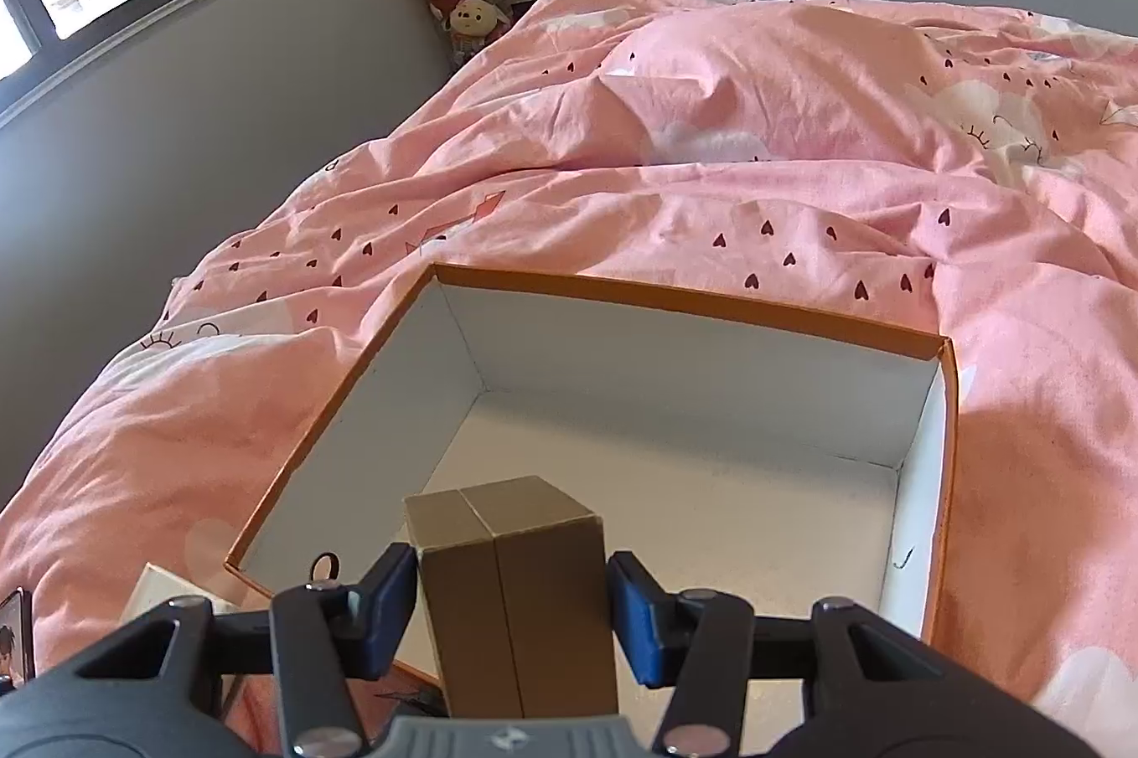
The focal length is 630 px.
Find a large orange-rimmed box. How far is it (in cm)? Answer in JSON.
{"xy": [768, 451], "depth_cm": 36.0}
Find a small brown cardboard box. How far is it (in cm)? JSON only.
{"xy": [513, 553], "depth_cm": 13.1}
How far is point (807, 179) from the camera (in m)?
0.474
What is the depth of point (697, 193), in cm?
50.6
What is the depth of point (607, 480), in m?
0.387
